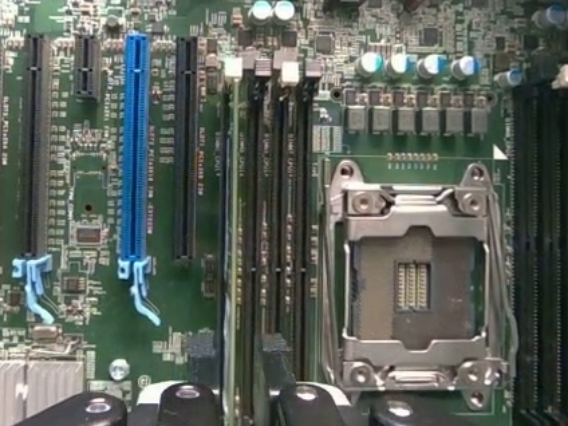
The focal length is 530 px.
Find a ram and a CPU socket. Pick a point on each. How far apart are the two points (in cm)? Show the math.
Ram: pixel (233, 229), depth: about 21.7 cm
CPU socket: pixel (413, 276), depth: about 22.3 cm
Gap in the image plane: about 7.9 cm
Depth gap = 22.3 - 21.7 = 0.6 cm
Total distance = sqrt(gap in the image plane^2 + depth gap^2) = sqrt(7.9^2 + 0.6^2) = 7.9 cm
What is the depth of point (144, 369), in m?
0.220
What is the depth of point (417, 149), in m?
0.227
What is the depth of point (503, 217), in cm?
22.8
